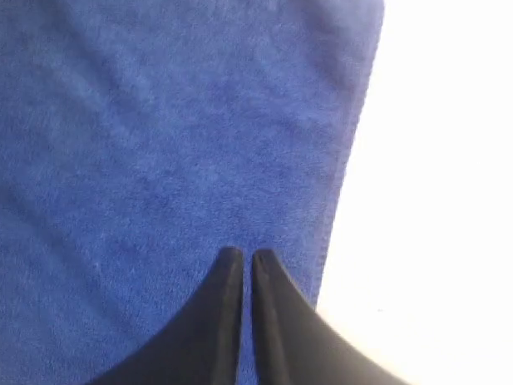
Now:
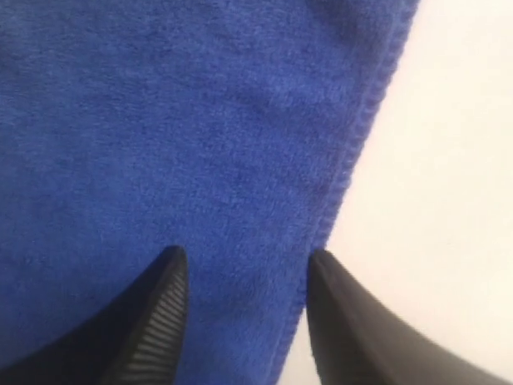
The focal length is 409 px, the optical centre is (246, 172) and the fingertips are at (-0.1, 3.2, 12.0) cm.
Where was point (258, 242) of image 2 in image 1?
[294, 216]
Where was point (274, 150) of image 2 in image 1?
[301, 155]
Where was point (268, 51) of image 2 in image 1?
[295, 95]
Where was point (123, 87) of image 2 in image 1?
[208, 120]
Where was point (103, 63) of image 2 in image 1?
[196, 105]
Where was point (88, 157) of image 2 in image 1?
[184, 167]
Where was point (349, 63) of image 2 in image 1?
[339, 101]
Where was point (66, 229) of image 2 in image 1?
[168, 219]
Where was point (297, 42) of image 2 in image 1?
[310, 90]
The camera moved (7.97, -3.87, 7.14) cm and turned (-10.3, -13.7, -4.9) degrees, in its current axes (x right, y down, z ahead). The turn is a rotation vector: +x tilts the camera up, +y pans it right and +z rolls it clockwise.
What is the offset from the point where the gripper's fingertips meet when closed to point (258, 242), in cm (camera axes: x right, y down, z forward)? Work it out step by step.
In image 1: (294, 216)
Lens distortion: small
Without the rotation = (294, 216) rotated by (10.3, 13.7, 4.9) degrees = (397, 151)
Parallax in x = 397 - 258 = 139 px
Pixels from centre = 397 - 246 = 151 px
Depth = (focal length × move right - pixels from centre × move ahead) / parallax = (409 × 7.97 - 151 × 7.14) / 139 = (3259.73 - 1078.14) / 139 = 2181.59 / 139 = 15.7 cm
Right of the camera = (x - centre x) × depth / focal length = (258 - 246) × 15.7 / 409 = 0.5 cm
Down from the camera = (y - centre y) × depth / focal length = (242 - 172) × 15.7 / 409 = 2.7 cm
From the fingertips = (right, down, depth) - fingertips = (0.5, 2.7, 15.7) - (-0.1, 3.2, 12.0) = (0.6, -0.5, 3.7) cm
Would the fingertips close on that exact spot? no
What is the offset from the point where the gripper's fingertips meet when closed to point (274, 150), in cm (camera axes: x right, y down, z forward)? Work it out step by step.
In image 1: (301, 155)
Lens distortion: small
Without the rotation = (301, 155) rotated by (10.3, 13.7, 4.9) degrees = (414, 86)
Parallax in x = 414 - 274 = 140 px
Pixels from centre = 414 - 246 = 168 px
Depth = (focal length × move right - pixels from centre × move ahead) / parallax = (409 × 7.97 - 168 × 7.14) / 140 = (3259.73 - 1199.52) / 140 = 2060.21 / 140 = 14.7 cm
Right of the camera = (x - centre x) × depth / focal length = (274 - 246) × 14.7 / 409 = 1.0 cm
Down from the camera = (y - centre y) × depth / focal length = (150 - 172) × 14.7 / 409 = -0.8 cm
From the fingertips = (right, down, depth) - fingertips = (1.0, -0.8, 14.7) - (-0.1, 3.2, 12.0) = (1.1, -4.0, 2.7) cm
Would the fingertips close on that exact spot? no
